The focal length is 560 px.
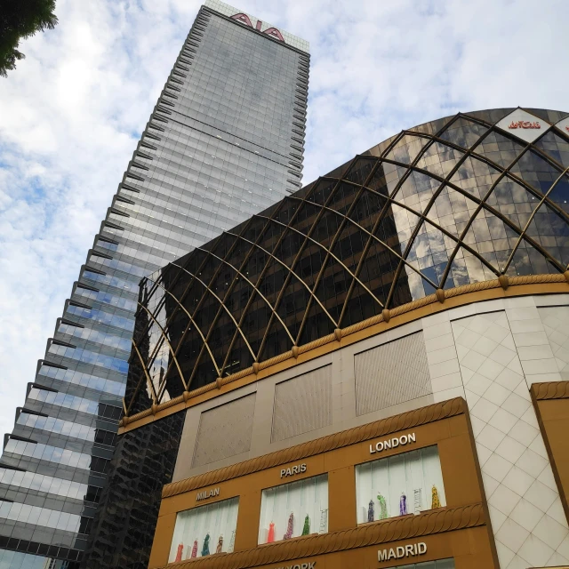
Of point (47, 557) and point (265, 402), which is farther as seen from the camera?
point (47, 557)

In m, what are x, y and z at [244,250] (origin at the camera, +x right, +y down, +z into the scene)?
(-4.07, -3.44, 56.34)

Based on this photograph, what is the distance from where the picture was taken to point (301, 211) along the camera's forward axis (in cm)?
5334

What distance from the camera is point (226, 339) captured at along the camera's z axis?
5069cm

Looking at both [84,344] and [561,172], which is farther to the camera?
[84,344]

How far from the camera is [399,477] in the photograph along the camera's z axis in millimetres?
30531

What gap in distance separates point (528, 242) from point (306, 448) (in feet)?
66.1

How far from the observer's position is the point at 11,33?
44.3 ft

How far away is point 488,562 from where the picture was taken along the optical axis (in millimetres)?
25016

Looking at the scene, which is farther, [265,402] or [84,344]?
[84,344]

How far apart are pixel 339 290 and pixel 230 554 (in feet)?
67.2

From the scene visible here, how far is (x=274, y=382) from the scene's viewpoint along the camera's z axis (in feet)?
140

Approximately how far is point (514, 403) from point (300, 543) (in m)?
14.2

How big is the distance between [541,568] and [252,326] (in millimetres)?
29874

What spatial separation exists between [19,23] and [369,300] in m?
31.6

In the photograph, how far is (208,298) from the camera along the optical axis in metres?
55.8

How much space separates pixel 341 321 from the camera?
138 ft

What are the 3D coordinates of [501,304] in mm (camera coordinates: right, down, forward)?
(13463, 1239, 34688)

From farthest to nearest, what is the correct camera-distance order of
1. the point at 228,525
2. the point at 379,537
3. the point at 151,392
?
the point at 151,392
the point at 228,525
the point at 379,537

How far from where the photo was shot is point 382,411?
112ft

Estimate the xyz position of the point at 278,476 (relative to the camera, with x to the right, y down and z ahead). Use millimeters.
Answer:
(-367, 12232, 35594)

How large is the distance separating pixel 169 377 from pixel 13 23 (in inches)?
1664

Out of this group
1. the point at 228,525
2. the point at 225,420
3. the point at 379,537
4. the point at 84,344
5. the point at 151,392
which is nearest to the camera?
the point at 379,537
